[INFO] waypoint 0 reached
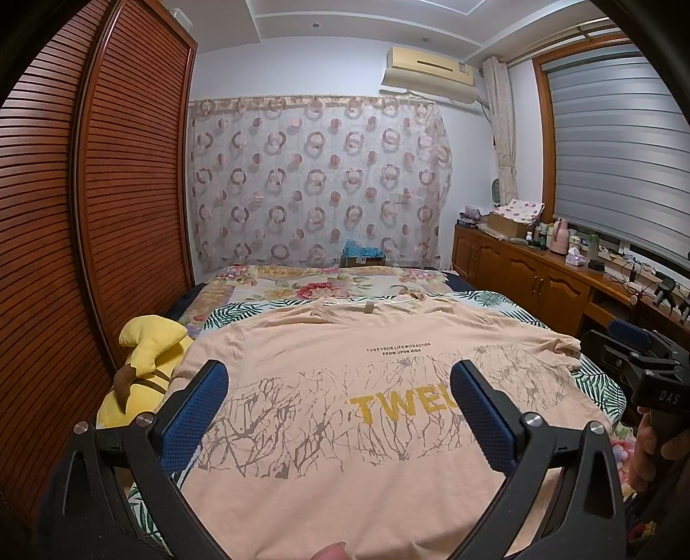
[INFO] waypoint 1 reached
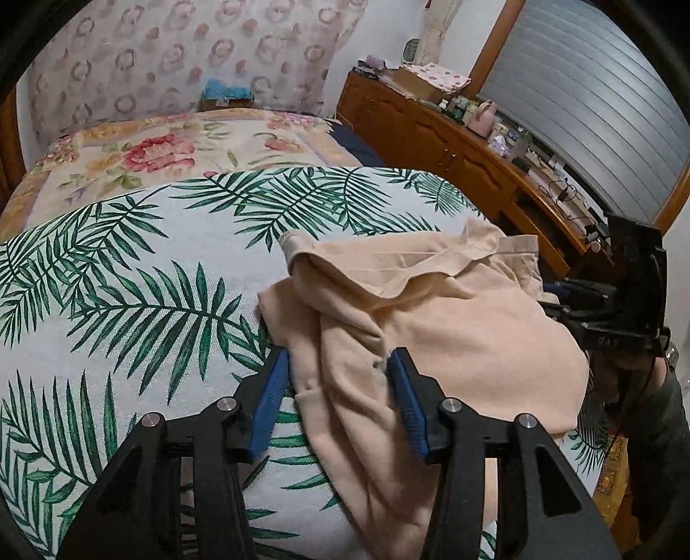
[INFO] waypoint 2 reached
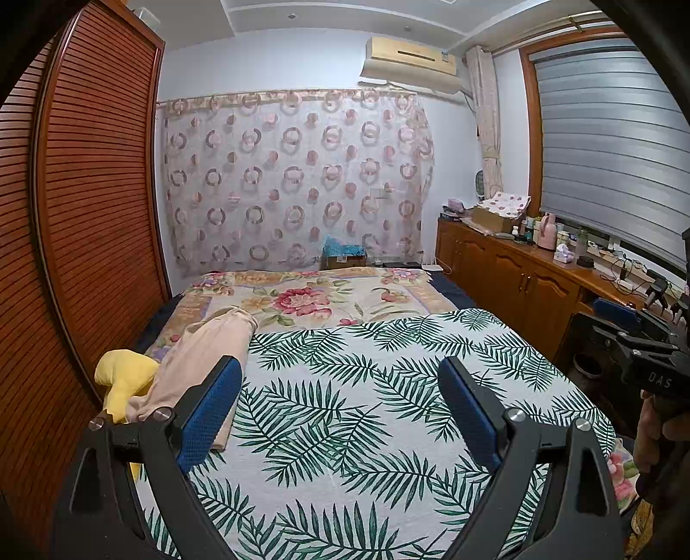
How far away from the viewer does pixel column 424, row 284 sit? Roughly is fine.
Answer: It's roughly 1.4 m from the lens.
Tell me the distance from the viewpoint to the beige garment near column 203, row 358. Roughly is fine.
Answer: 0.4 m, roughly.
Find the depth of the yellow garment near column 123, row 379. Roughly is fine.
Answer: Depth: 0.4 m.
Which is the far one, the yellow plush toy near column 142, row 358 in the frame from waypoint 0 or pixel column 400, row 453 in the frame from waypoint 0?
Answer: Looks like the yellow plush toy near column 142, row 358 in the frame from waypoint 0.
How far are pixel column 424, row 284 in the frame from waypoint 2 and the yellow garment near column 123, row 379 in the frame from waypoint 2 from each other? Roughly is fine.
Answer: Estimated: 1.4 m.
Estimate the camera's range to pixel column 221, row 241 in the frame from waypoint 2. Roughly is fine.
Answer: 2.0 m from the camera.
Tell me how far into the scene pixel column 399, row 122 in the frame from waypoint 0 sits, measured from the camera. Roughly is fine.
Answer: Approximately 1.9 m.
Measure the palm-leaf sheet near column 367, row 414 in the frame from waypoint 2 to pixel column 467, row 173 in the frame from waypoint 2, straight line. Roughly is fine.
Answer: roughly 2.5 m
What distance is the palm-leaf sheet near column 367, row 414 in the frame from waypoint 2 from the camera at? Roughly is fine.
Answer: Depth: 0.3 m.
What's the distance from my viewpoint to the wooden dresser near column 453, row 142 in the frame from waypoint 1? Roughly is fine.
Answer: 1.1 m or so.
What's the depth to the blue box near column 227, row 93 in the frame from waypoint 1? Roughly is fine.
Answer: Approximately 1.2 m.
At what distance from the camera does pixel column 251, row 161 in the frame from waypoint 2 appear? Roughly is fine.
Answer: 1.8 m, roughly.
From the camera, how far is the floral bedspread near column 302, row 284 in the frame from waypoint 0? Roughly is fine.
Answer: Estimated at 1.3 m.
